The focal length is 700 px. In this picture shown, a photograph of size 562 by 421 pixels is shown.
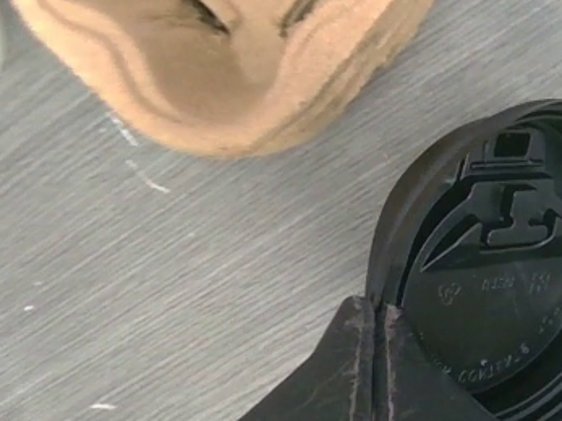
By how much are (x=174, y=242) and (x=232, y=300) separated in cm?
3.2

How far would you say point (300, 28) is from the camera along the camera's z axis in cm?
18.4

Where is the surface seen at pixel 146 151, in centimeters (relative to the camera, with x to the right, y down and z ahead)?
(-5.0, -2.3, 28.4)

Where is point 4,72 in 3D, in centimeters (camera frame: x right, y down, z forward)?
(-10.7, -5.4, 29.7)

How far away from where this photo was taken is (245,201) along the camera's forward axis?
0.899 feet

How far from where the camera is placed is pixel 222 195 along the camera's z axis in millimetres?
276

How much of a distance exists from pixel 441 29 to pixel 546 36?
0.121 ft

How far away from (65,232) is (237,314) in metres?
0.08

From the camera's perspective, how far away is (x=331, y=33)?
0.18 meters

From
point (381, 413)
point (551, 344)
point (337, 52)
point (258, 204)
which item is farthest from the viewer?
point (258, 204)

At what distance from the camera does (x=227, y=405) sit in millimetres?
285

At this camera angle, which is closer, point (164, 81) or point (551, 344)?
point (551, 344)

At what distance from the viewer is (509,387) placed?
0.15m

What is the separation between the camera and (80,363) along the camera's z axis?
302mm

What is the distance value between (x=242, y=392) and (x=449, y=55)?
153mm

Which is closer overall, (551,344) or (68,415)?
(551,344)

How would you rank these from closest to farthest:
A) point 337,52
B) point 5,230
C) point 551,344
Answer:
point 551,344 < point 337,52 < point 5,230

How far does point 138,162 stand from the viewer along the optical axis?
285 mm

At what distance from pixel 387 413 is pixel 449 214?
0.07 meters

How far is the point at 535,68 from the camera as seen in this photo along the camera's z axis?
238 millimetres

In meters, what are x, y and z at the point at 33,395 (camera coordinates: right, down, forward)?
(-0.102, 0.078, 0.310)

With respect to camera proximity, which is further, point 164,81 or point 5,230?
point 5,230

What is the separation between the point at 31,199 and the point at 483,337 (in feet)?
0.68
